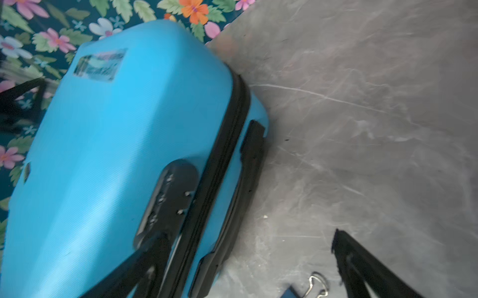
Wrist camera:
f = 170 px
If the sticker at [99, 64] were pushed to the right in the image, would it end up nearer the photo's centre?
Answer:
Yes
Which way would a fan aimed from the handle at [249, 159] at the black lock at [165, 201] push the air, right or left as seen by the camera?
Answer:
Left
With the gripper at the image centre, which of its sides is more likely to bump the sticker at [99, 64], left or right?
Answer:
Left
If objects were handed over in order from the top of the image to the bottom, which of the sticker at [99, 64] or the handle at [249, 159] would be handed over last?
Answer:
The handle
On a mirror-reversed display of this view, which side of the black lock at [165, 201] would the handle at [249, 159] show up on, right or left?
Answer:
Left
